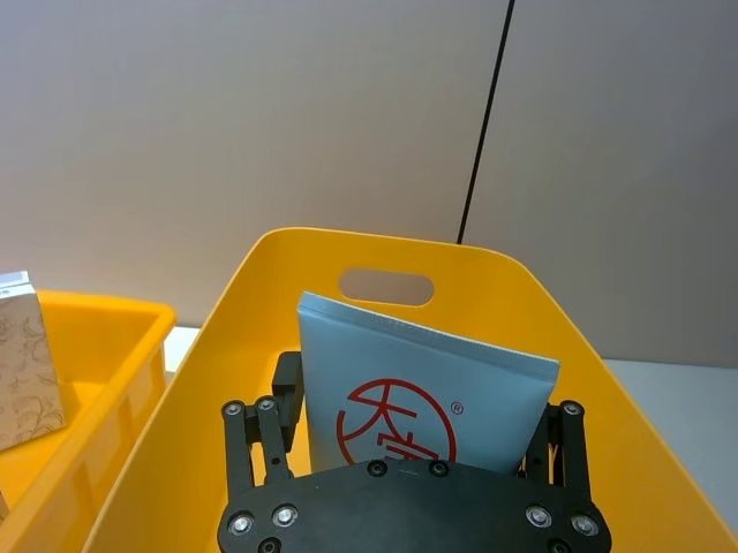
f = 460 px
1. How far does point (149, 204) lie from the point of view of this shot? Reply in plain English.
The camera sees point (149, 204) at a depth of 37.2 cm.
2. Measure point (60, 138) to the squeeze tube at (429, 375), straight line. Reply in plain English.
The straight-line distance between point (60, 138) and the squeeze tube at (429, 375) is 35.8 cm.
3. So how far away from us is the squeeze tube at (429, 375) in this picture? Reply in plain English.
The photo places the squeeze tube at (429, 375) at a depth of 13.5 cm.
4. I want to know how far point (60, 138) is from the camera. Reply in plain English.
The range from the camera to point (60, 138) is 34.5 cm.
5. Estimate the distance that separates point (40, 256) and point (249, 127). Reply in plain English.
Measured in 3D, the distance from point (40, 256) to point (249, 127) is 21.9 cm.
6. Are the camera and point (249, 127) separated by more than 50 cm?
No
